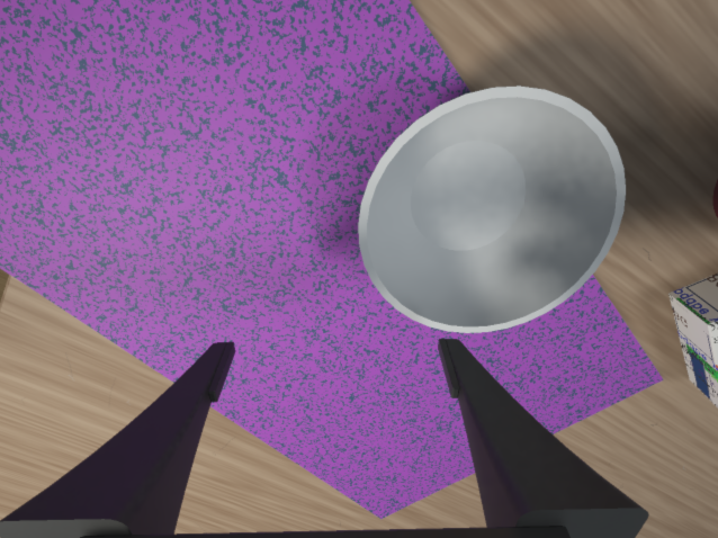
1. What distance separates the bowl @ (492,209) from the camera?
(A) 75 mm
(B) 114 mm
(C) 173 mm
(C)
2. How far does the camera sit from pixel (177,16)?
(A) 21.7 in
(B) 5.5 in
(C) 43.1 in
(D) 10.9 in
(B)
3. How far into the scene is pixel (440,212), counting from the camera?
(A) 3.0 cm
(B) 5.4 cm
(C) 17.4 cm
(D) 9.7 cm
(C)
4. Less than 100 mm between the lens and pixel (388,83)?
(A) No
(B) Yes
(A)
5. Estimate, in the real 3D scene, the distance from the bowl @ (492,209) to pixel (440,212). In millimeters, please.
22 mm
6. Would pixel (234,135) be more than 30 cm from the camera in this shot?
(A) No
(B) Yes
(A)
